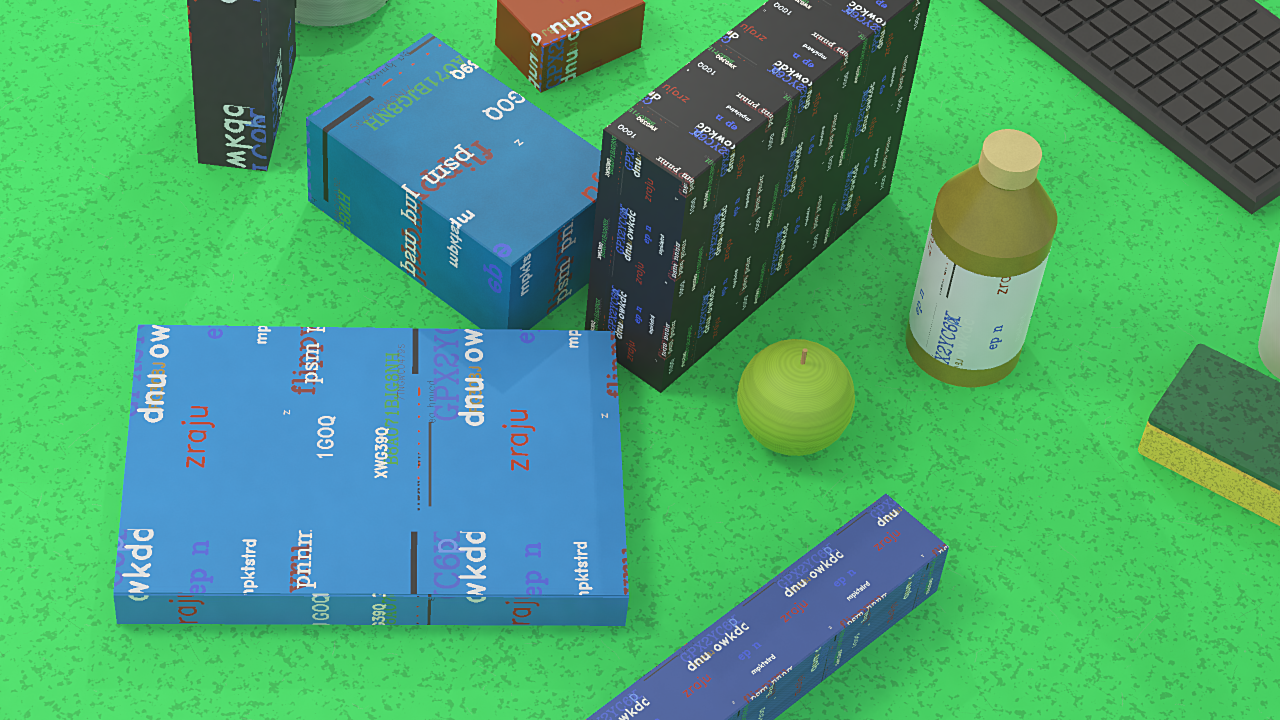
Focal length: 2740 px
The estimated depth of the book located at (372, 478) from the camera is 1.37 m.
Measured in 3D, the distance from the bottle located at (982, 265) to the box located at (458, 185) is 0.28 m.
The bottle located at (982, 265) appears at a camera distance of 1.40 m.
Straight-line distance, point (226, 578) to the book located at (372, 478): 0.09 m.
The range from the camera to the box located at (458, 185) is 1.45 m.
